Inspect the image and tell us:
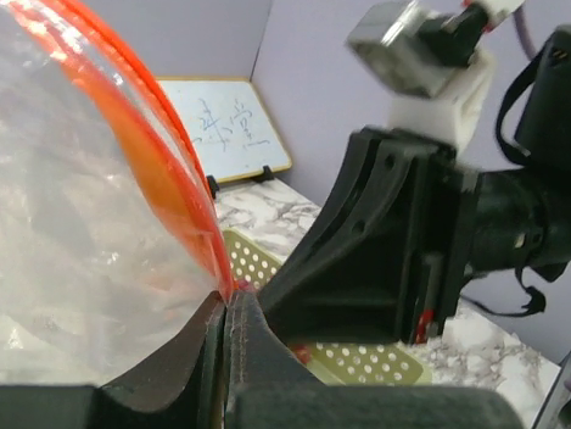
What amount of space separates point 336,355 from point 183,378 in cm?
44.2

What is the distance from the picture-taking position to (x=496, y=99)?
734 millimetres

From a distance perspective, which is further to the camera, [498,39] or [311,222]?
[311,222]

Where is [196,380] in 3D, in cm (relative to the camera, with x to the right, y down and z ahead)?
(-1.5, 2.8, 7.8)

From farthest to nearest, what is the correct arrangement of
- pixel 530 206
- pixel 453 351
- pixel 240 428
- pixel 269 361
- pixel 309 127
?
1. pixel 309 127
2. pixel 453 351
3. pixel 530 206
4. pixel 269 361
5. pixel 240 428

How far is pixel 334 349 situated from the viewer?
49.9 cm

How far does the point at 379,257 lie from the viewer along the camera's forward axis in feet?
0.747

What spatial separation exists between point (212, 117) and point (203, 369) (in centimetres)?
82.7

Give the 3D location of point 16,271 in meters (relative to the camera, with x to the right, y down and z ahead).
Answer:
(-0.091, 0.019, 0.155)

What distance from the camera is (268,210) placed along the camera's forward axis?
83.5 centimetres

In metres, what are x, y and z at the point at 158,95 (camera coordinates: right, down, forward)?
(-0.033, -0.031, 0.123)

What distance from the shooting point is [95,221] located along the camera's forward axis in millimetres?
145

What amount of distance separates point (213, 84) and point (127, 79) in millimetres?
839

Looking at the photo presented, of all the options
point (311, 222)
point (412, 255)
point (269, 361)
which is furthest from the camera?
point (311, 222)

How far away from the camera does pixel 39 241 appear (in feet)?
0.499

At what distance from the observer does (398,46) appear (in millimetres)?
214

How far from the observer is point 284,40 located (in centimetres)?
94.9

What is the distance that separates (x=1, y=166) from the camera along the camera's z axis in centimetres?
14.7

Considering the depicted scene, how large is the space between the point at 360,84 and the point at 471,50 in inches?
26.62

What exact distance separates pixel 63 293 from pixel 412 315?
0.156m

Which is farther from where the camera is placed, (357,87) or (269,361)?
(357,87)

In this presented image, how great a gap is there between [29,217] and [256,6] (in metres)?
0.869

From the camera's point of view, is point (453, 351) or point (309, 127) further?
point (309, 127)
